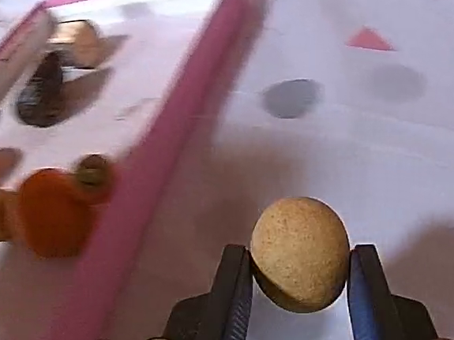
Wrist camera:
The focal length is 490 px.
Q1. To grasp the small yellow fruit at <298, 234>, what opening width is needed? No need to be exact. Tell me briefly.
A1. 23 mm wide.

